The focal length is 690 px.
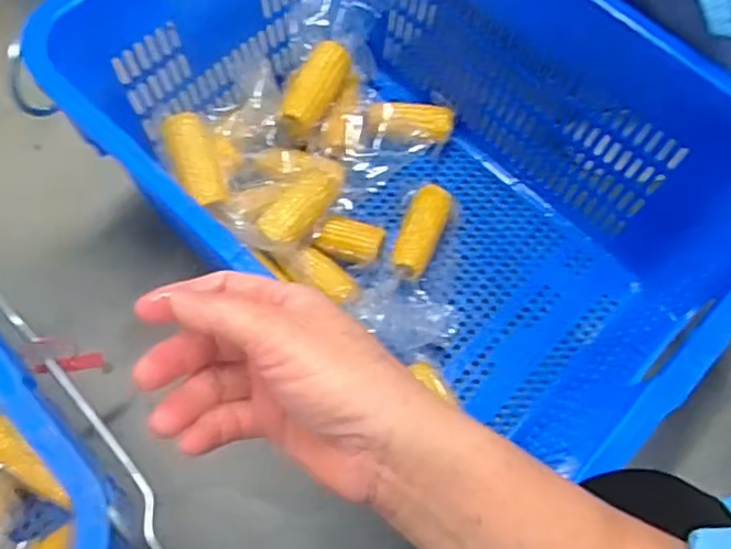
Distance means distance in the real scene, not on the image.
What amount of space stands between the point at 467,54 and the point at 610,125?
19.1 centimetres

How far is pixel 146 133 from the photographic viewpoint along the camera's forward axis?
2.627ft

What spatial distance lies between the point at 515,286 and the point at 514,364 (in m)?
0.098

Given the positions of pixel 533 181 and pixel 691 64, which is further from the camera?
pixel 533 181

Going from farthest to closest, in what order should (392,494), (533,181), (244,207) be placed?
1. (533,181)
2. (244,207)
3. (392,494)

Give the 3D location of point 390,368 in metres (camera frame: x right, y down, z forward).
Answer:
(0.010, 0.038, 0.277)

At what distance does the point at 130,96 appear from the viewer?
0.736m

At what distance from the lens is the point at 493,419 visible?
774 mm

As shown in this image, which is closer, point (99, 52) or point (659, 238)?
point (99, 52)

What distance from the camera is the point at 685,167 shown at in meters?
0.690

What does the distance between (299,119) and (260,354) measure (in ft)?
1.873

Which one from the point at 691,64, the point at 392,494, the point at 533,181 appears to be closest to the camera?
the point at 392,494

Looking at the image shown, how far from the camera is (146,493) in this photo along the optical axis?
542mm

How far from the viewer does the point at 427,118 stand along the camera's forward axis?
86.6cm

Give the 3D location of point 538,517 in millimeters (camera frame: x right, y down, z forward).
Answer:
(65, 92, 262)

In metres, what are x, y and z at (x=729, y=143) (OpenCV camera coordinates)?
(0.328, -0.118, 0.625)

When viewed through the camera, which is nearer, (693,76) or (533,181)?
(693,76)

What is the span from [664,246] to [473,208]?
22.9 cm

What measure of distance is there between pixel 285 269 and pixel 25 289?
15.55 inches

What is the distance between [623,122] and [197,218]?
43.8cm

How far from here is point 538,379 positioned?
798 millimetres

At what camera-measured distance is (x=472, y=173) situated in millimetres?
897

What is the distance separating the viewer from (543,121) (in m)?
0.785
